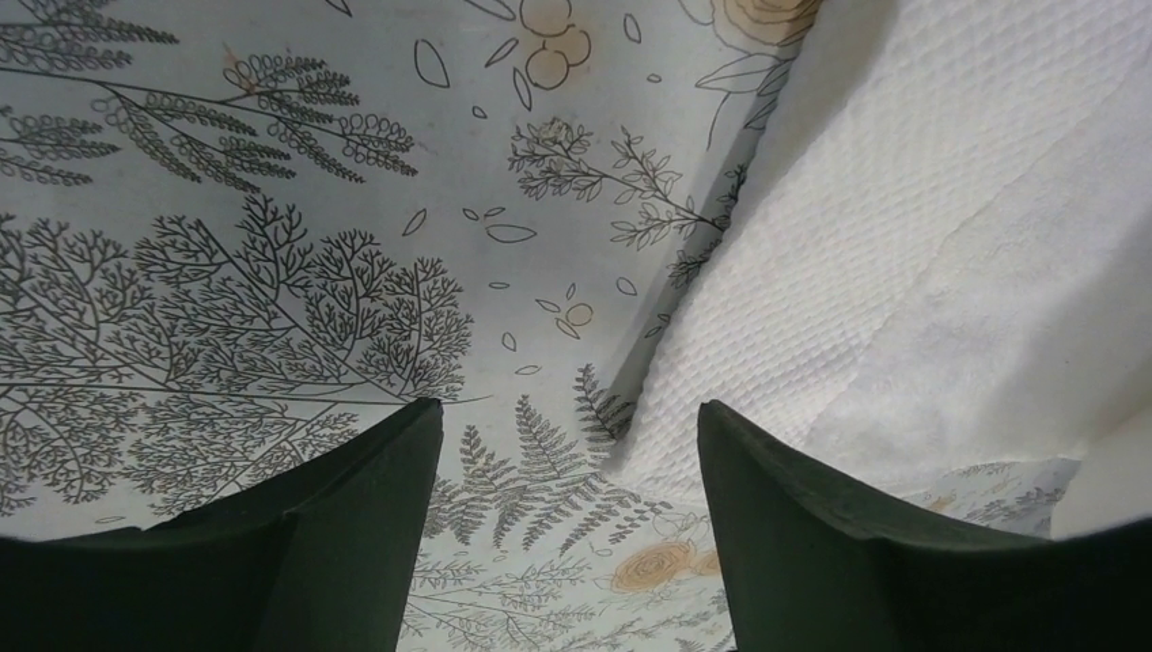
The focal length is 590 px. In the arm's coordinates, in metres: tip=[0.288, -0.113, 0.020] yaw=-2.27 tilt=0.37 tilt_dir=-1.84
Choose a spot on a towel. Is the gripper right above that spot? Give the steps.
Towel: pixel (942, 88)
Where the gripper would land: (549, 364)
Error right in the picture: about 0.080 m
Error up in the picture: about 0.073 m
Picture right, in the arm's axes = (cos(yaw), sin(yaw)) = (cos(-2.27), sin(-2.27)) = (-0.644, -0.765)
Picture up, in the arm's axes = (-sin(yaw), cos(yaw)) = (0.765, -0.644)
Move = error right * picture right + error up * picture up = 0.080 * (-0.644, -0.765) + 0.073 * (0.765, -0.644) = (0.004, -0.108) m
New position = tip + move = (0.288, -0.113) + (0.004, -0.108) = (0.292, -0.221) m
Length of the move = sqrt(0.004^2 + (-0.108)^2) = 0.108 m
Lined up (within 0.02 m)? 0.108 >= 0.02, so no
